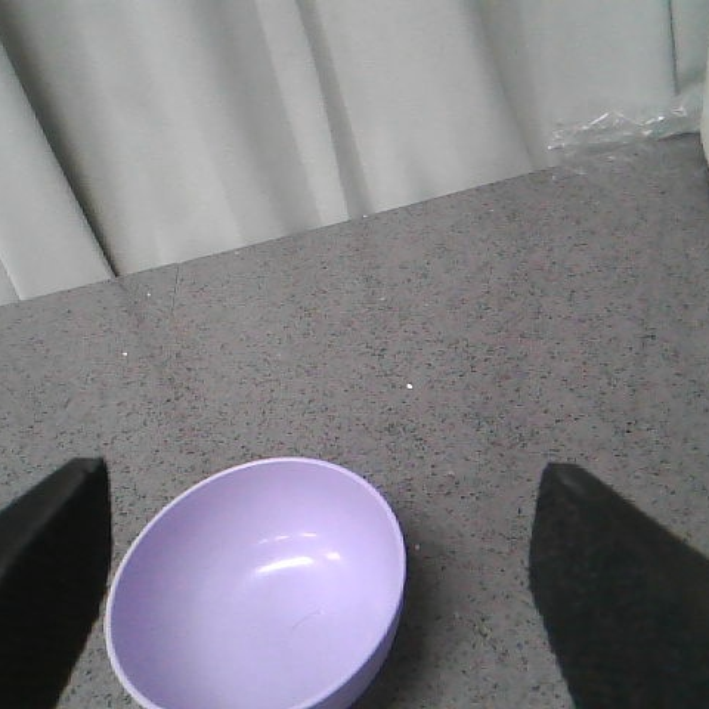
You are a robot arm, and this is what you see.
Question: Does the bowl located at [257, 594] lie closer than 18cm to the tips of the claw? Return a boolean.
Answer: False

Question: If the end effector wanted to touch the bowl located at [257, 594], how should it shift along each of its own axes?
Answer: 3.2cm left, then 18.1cm down, then 19.2cm forward

